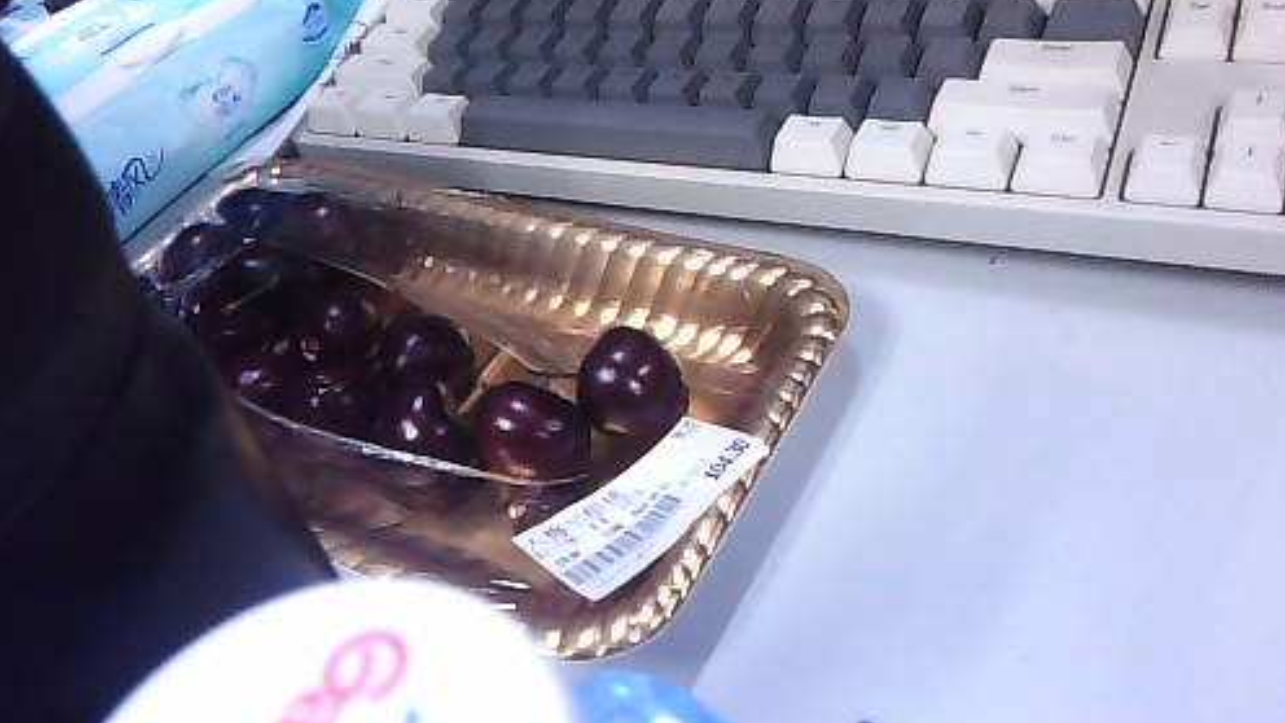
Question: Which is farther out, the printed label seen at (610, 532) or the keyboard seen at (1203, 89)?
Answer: the keyboard

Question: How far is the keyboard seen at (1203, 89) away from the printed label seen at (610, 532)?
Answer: 20.4 centimeters

